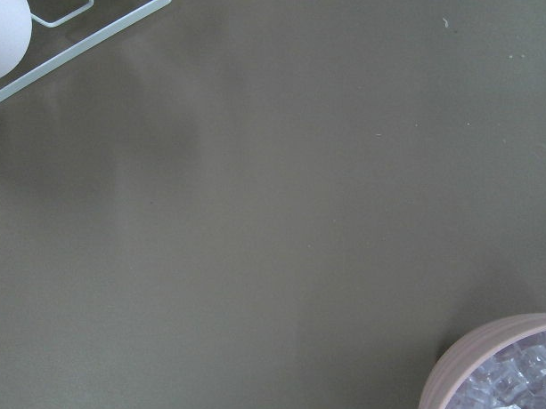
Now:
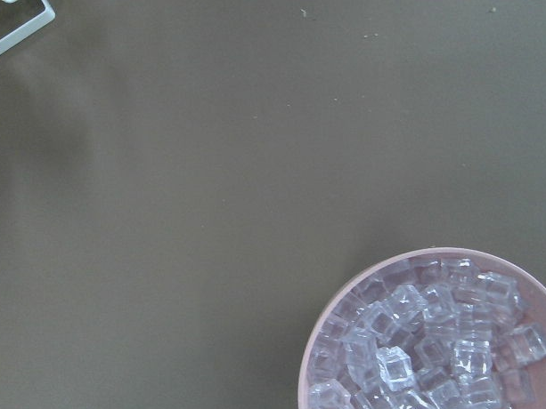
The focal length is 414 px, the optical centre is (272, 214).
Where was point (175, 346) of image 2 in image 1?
[267, 368]
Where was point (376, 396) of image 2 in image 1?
out of view
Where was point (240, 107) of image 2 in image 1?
[364, 121]
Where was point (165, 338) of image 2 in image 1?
[256, 358]
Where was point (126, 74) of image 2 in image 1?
[242, 72]
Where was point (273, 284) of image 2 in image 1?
[376, 315]
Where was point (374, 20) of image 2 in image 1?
[523, 38]
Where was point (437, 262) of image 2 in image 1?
out of view
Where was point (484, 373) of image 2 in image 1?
out of view
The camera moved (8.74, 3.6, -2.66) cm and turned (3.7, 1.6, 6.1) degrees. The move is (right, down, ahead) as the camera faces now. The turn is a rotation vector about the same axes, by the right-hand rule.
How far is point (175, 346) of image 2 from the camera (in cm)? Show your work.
Match in image 1: (267, 368)
Lens distortion: small
Corrected for the turn = (267, 368) rotated by (-3.7, -1.6, -6.1) degrees = (273, 399)
Parallax in x = 273 - 175 = 98 px
Pixels from centre = 273 - 272 = 1 px
Depth = (focal length * move right - pixels from centre * move ahead) / parallax = (414 * 8.74 - 1 * (-2.66)) / 98 = (3618.36 - (-2.66)) / 98 = 3621.02 / 98 = 36.9 cm
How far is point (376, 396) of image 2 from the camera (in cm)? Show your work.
Match in image 1: out of view, so can't triangulate
Depth by eye ≈ 32.4 cm
